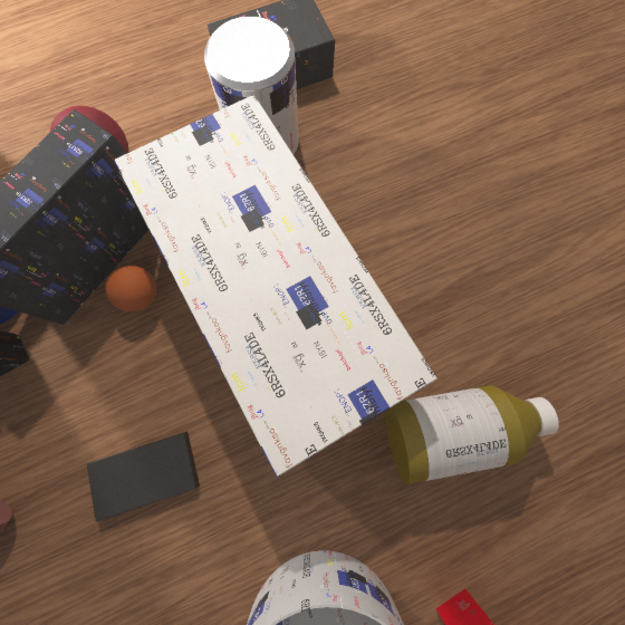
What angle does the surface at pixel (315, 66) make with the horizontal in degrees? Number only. 90
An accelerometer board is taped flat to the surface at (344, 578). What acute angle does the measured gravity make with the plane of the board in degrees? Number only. 1
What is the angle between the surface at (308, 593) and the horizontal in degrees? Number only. 89
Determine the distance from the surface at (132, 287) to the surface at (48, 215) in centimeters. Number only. 8
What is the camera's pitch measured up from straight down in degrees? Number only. 13
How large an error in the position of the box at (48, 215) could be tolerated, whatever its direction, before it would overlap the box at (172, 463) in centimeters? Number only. 13
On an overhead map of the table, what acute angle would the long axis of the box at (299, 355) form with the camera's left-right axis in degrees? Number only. 60
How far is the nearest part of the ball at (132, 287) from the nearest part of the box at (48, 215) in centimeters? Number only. 2
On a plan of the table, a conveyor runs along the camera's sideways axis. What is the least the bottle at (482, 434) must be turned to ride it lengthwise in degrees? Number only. 10
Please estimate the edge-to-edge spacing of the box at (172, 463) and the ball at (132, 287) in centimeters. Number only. 12
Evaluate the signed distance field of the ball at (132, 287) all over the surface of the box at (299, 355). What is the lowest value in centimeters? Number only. 3
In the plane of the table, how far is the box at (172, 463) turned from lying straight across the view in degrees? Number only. 17
